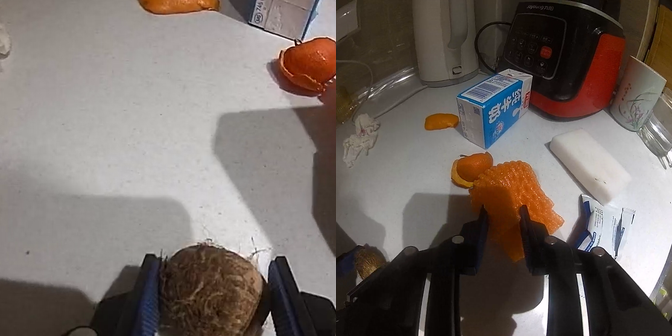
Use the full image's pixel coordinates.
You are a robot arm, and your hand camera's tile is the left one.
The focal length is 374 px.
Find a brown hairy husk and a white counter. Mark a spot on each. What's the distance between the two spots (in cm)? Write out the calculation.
Brown hairy husk: at (211, 306), depth ≈ 10.2 cm
White counter: at (75, 138), depth ≈ 16.4 cm
Gap in the image plane ≈ 8.4 cm
Depth gap = 16.4 - 10.2 = 6.2 cm
Distance = √(gap in the image plane² + depth gap²) = √(8.4² + 6.2²) = 10.4 cm
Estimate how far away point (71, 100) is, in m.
0.18
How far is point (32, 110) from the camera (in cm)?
17.1
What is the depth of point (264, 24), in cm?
23.6
